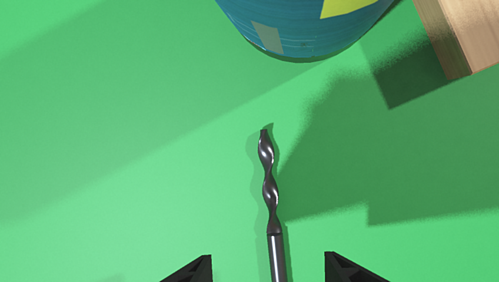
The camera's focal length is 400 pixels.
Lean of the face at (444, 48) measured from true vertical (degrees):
0
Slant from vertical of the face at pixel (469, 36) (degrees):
90
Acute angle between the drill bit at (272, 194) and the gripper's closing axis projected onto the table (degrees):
86
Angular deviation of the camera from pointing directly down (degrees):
8
